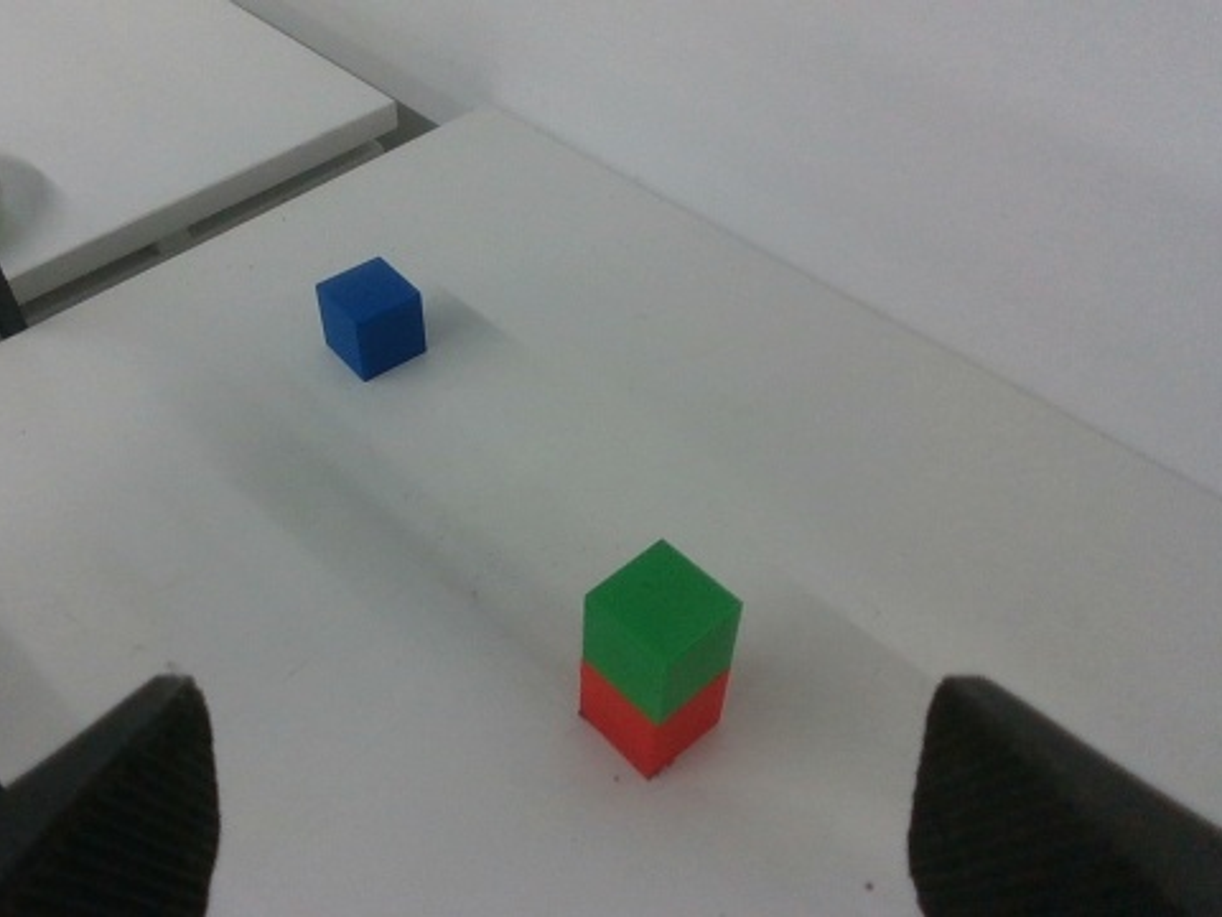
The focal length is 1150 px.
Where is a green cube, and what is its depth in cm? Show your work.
Pixel: (660, 612)
Endpoints: (607, 578), (713, 677)
Span in pixels = sqrt((713 - 607)^2 + (677 - 578)^2) = 145 px
Real span ≈ 6.8 cm
Distance = focal length * real span / span in pixels = 1150 * 6.8 / 145 = 53.9 cm
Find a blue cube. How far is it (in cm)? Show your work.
Pixel: (370, 306)
Endpoints: (350, 271), (396, 364)
Span in pixels = sqrt((396 - 350)^2 + (364 - 271)^2) = 104 px
Real span ≈ 6.6 cm
Distance = focal length * real span / span in pixels = 1150 * 6.6 / 104 = 73.0 cm
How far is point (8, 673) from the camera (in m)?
0.608
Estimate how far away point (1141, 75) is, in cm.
56.5
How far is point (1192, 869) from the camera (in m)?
0.079
